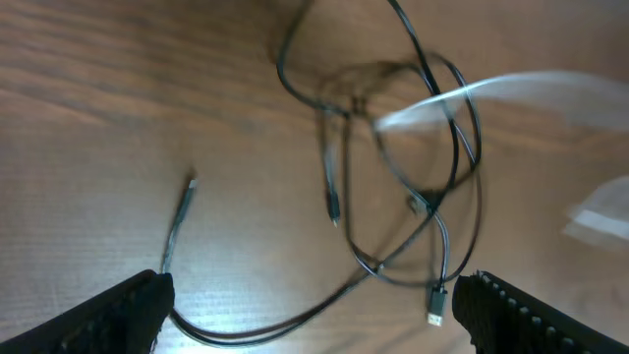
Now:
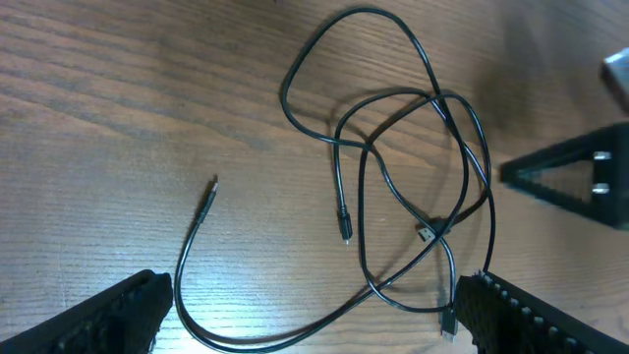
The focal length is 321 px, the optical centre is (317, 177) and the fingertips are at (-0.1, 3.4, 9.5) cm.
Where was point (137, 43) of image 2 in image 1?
[112, 24]
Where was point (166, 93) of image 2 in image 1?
[147, 77]
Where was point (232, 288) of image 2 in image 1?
[225, 275]
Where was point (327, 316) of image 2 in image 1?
[323, 302]
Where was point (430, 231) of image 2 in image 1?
[424, 205]
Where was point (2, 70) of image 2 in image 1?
out of view
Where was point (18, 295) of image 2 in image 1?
[6, 289]
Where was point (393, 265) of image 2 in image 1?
[388, 244]
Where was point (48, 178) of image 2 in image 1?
[28, 168]
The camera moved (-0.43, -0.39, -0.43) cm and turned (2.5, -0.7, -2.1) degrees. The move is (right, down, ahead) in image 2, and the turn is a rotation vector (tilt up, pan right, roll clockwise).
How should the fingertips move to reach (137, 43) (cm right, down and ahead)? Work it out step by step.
In image 1: (112, 24)
Lens distortion: small
Without the rotation = (112, 24) rotated by (-2.5, 0.7, 2.1) degrees = (127, 35)
Disparity in x = 127 − 137 = -10 px
Pixels from centre = 127 − 317 = -190 px
Depth = (focal length × move right − pixels from centre × move ahead) / disparity = (321 × (-0.43) − (-190) × (-0.43)) / (-10) = (-138.03 − 81.7) / (-10) = -219.73 / (-10) = 22.0 cm
Right of the camera ≈ -12.5 cm
Down from the camera ≈ -9.3 cm
From the fingertips = (right, down, depth) − fingertips = (-12.5, -9.3, 22.0) − (-0.1, 3.4, 9.5) = (-12.4, -12.7, 12.5) cm
Between the fingers? no
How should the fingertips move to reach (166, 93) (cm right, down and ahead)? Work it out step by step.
In image 1: (147, 77)
Lens distortion: small
Without the rotation = (147, 77) rotated by (-2.5, 0.7, 2.1) degrees = (158, 87)
Disparity in x = 158 − 166 = -8 px, too small to triangulate
Estimated depth ≈ 23.0 cm
Right of the camera = (x − centre x) × depth / focal length = (166 − 317) × 23.0 / 321 = -10.8 cm
Down from the camera = (y − centre y) × depth / focal length = (93 − 177) × 23.0 / 321 = -6.0 cm
From the fingertips = (right, down, depth) − fingertips = (-10.8, -6.0, 23.0) − (-0.1, 3.4, 9.5) = (-10.7, -9.4, 13.5) cm
Between the fingers? no
